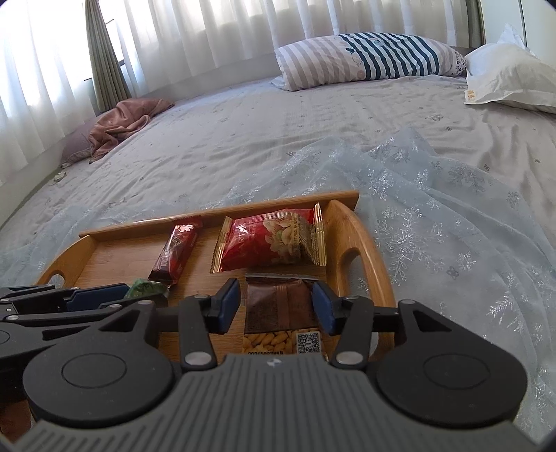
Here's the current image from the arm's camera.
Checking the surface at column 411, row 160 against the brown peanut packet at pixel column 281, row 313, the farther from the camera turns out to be the surface at column 411, row 160.
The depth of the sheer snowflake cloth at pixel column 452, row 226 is 191 millimeters.
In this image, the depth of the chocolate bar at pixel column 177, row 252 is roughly 230 millimeters.
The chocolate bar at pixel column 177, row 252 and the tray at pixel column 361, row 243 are 163 millimeters apart.
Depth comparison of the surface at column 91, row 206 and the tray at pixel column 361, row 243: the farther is the surface at column 91, row 206.
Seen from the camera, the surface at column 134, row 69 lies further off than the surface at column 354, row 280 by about 1082 millimeters.
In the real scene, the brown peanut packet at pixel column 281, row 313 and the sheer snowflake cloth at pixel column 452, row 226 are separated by 164 millimeters, point to point.
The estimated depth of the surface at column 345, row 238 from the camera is 195 millimeters.
